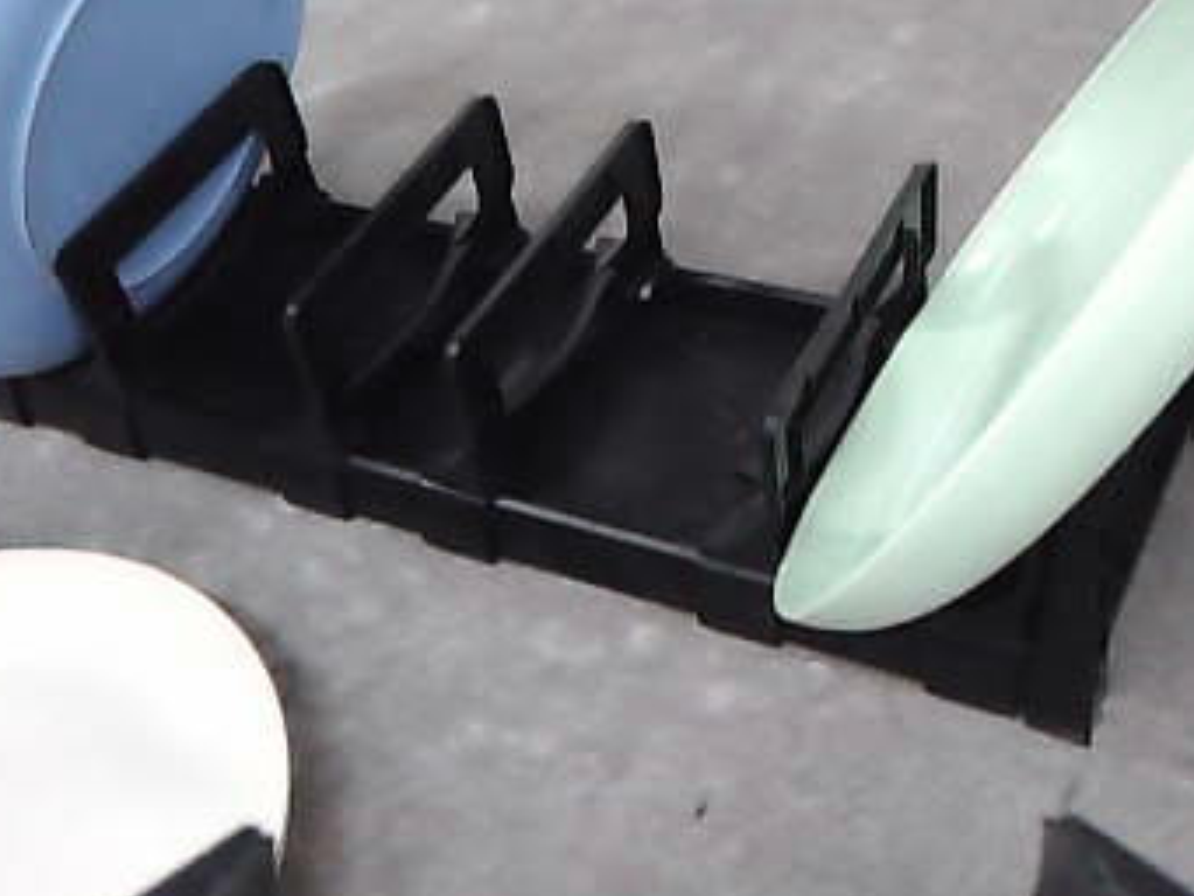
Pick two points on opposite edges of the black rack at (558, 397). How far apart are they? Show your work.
True size ≈ 12.8 cm
Edges: (507, 559), (636, 123)
Apparent size = √((636 − 507)² + (559 − 123)²) = 455 px
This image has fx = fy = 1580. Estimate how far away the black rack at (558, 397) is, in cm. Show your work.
Distance = focal length × true size / apparent size = 1580 × 12.8 / 455 = 44.4 cm
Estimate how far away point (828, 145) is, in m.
0.555
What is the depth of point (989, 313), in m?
0.422
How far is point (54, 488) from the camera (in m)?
0.499
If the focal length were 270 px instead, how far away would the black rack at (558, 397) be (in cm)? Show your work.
Distance = focal length × true size / apparent size = 270 × 12.8 / 455 = 7.6 cm
